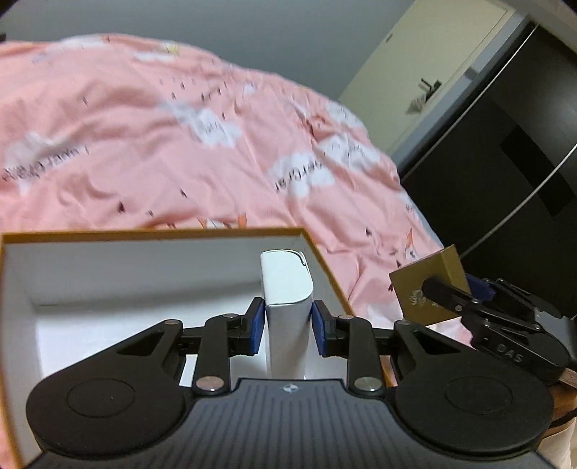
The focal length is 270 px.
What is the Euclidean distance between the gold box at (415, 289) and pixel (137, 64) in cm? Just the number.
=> 73.2
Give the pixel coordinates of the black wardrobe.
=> (505, 162)
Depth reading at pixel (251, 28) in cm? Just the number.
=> 146.9
